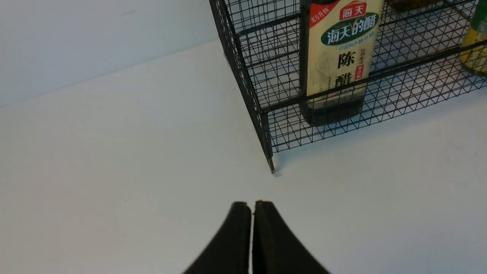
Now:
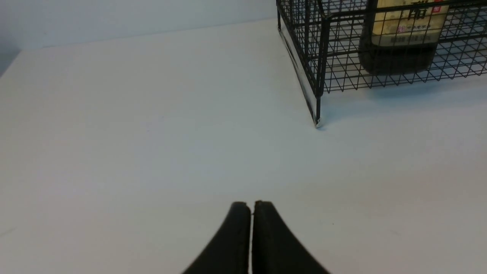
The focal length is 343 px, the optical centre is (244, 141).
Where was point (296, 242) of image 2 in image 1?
on the gripper
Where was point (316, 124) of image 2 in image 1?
[272, 172]
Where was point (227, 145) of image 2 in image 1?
[198, 207]
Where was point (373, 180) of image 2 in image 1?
[323, 226]
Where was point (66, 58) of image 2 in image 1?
[26, 121]
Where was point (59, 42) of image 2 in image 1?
[14, 102]
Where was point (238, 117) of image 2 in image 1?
[203, 172]
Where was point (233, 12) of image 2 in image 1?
[179, 43]
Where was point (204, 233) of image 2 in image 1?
out of view
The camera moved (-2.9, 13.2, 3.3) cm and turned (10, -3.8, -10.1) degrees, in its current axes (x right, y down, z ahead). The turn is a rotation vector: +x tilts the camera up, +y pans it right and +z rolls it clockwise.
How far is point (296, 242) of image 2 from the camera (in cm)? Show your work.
In image 1: it moves with the camera, so can't triangulate
Estimated depth ≈ 8.8 cm
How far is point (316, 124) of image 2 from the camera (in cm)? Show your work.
In image 1: (272, 172)
Lens distortion: small
Corrected for the turn = (272, 172) rotated by (-10, 3.8, 10.1) degrees = (285, 241)
Shift in y = 241 - 124 = 117 px
Pixels from centre = 241 - 141 = 100 px
Depth = (focal length * move down - pixels from centre * move ahead) / shift = (343 * 13.2 - 100 * 3.3) / 117 = (4527.6 - 330) / 117 = 4197.6 / 117 = 35.9 cm
